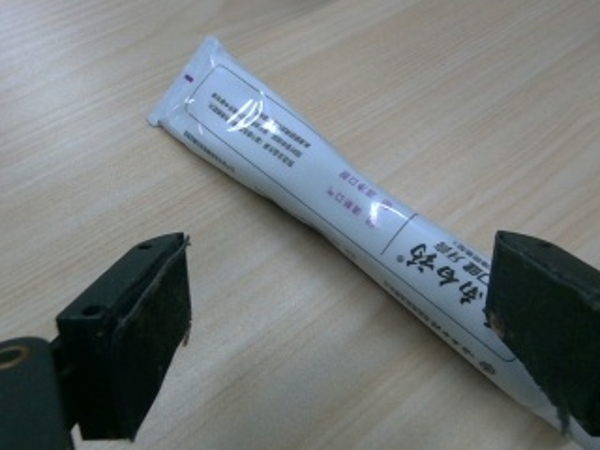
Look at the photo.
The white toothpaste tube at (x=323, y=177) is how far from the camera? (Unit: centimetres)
13.5 cm
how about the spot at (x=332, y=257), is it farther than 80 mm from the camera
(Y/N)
Y
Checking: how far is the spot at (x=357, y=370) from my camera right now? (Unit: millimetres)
127 mm
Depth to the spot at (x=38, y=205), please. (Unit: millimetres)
159 mm
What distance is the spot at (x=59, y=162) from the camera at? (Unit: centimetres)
17.0 cm
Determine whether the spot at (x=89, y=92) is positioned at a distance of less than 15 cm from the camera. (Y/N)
N
